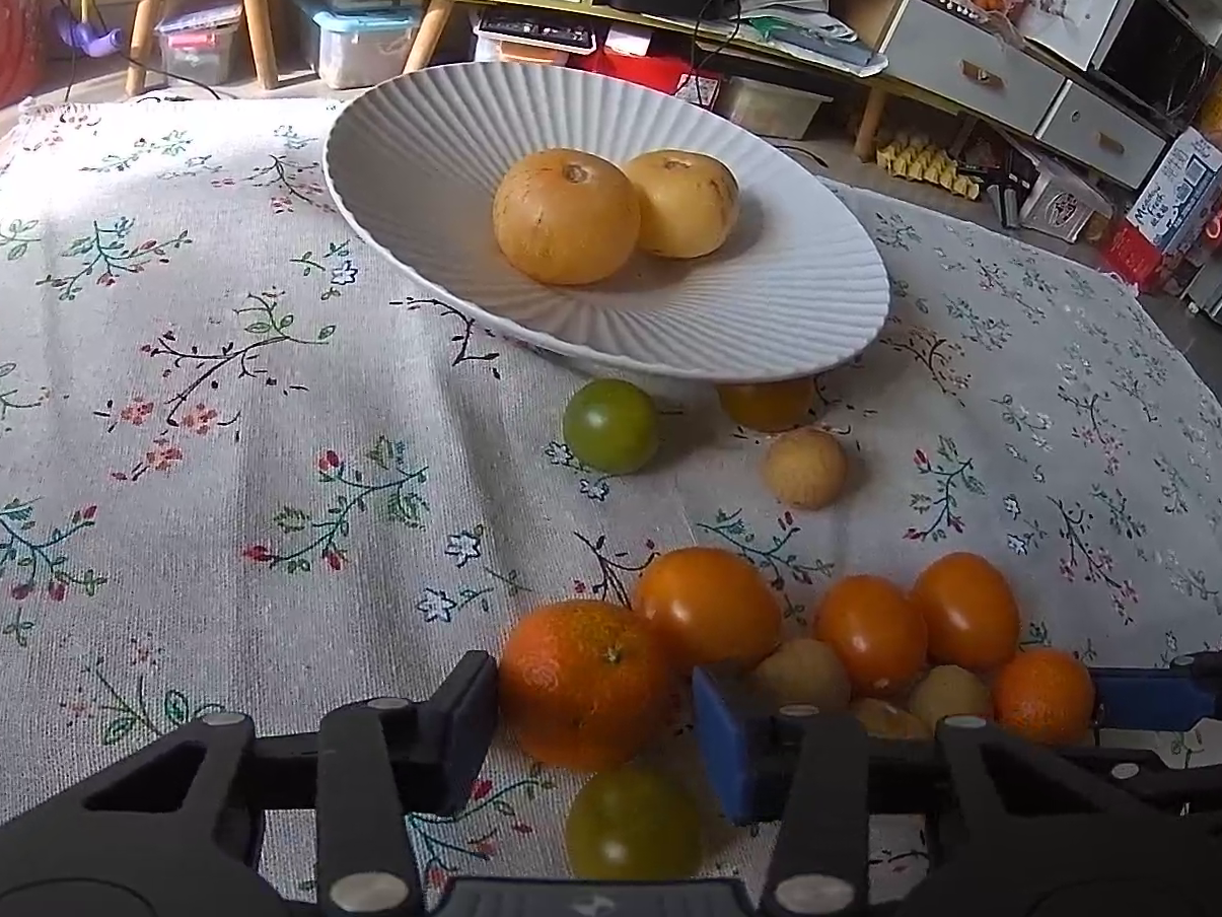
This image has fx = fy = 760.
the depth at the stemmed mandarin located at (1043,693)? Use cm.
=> Approx. 16.6 centimetres
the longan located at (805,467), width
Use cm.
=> Approx. 2.6 centimetres
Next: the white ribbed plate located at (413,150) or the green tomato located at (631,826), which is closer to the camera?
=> The green tomato
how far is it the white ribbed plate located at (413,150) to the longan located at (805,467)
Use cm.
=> Approx. 17.5 centimetres
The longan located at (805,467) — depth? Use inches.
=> Approx. 8.3 inches
